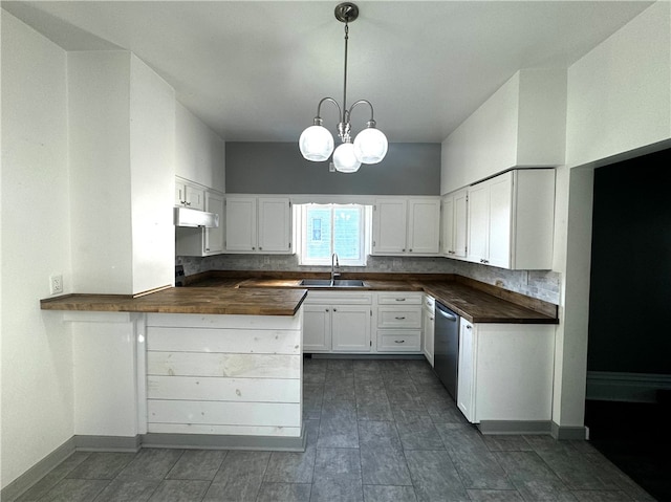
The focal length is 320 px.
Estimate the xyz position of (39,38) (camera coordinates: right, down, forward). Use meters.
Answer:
(-1.81, -1.30, 1.94)

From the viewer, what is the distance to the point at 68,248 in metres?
2.17

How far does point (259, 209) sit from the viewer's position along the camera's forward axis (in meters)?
4.16

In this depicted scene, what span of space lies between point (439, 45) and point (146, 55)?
196 cm

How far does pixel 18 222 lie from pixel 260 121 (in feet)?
7.32

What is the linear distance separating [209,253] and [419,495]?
298cm

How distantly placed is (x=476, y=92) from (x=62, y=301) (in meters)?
3.40

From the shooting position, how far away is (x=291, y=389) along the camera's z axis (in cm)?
215

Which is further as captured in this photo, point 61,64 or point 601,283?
point 601,283

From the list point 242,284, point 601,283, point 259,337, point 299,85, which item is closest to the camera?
point 259,337

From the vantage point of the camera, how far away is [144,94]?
2295 mm

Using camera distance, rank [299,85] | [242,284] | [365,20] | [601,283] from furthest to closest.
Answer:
1. [242,284]
2. [601,283]
3. [299,85]
4. [365,20]

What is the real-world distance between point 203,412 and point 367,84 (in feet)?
8.92

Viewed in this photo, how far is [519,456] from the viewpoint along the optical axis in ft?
7.06

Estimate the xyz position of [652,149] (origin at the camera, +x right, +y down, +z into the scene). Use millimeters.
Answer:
(1782, -571, 1785)

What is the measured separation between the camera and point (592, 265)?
3012 mm

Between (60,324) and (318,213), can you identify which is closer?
(60,324)

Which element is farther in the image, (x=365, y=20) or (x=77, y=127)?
(x=77, y=127)

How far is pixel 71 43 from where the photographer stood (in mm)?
2045

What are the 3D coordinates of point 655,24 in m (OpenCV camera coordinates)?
(1.66, -1.17, 1.64)

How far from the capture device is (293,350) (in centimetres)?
213

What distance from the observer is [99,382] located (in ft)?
7.07

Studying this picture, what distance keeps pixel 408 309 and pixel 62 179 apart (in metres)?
3.39
